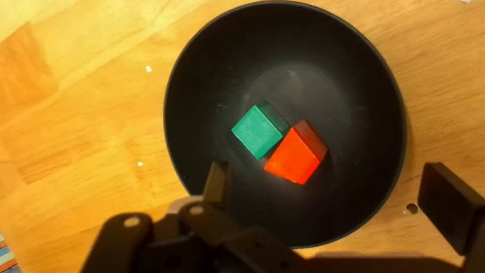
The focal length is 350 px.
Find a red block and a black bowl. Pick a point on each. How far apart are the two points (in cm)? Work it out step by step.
Red block: pixel (297, 154), depth ≈ 25.7 cm
Black bowl: pixel (290, 215), depth ≈ 28.1 cm
Offset in the image plane ≈ 4.9 cm
Depth offset = 28.1 - 25.7 = 2.4 cm
Distance = √(offset in the image plane² + depth offset²) = √(4.9² + 2.4²) = 5.5 cm
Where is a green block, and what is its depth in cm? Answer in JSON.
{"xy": [259, 130], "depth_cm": 27.2}
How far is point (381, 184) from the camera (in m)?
0.229
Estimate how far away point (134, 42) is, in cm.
33.6
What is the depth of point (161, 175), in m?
0.369
